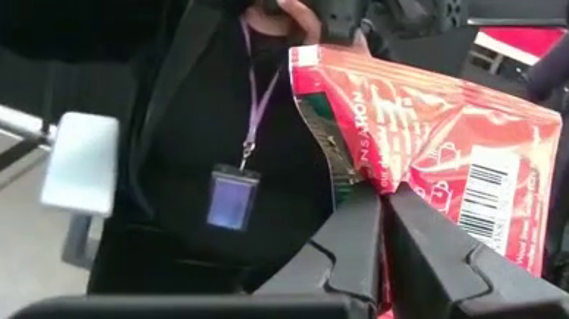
<question>What depth would a depth sensor at the camera report for pixel column 10, row 18?
(a) 307 millimetres
(b) 528 millimetres</question>
<answer>b</answer>
<question>Could you estimate how much farther pixel column 72, row 174 is from the camera than pixel column 392, row 103?
(a) 1176 millimetres
(b) 662 millimetres</question>
<answer>b</answer>
<question>What is the distance between the camera and pixel column 467, row 186?
(a) 113 millimetres
(b) 14 millimetres
(c) 56 millimetres
(d) 28 millimetres</question>
<answer>a</answer>
<question>Is pixel column 13, row 170 or is pixel column 500, row 196 the farther one from the camera?
(a) pixel column 500, row 196
(b) pixel column 13, row 170</question>
<answer>b</answer>
<question>What's the depth of pixel column 453, row 119 in this frame?
(a) 113 millimetres
(b) 243 millimetres</question>
<answer>a</answer>
